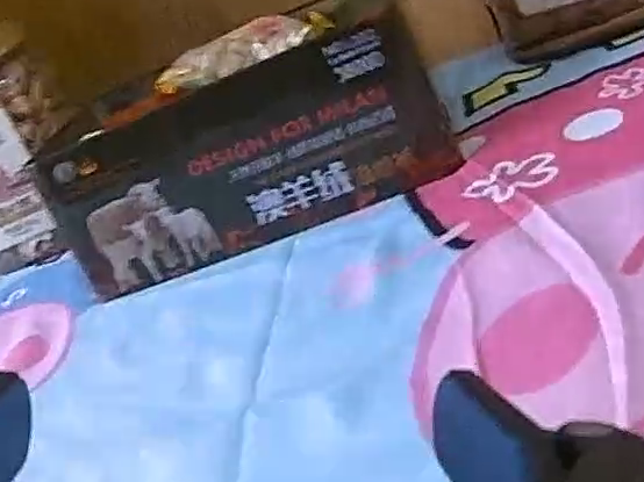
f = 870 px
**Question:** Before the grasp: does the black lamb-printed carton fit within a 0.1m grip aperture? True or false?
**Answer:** True

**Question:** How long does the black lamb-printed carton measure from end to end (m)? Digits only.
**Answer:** 0.192

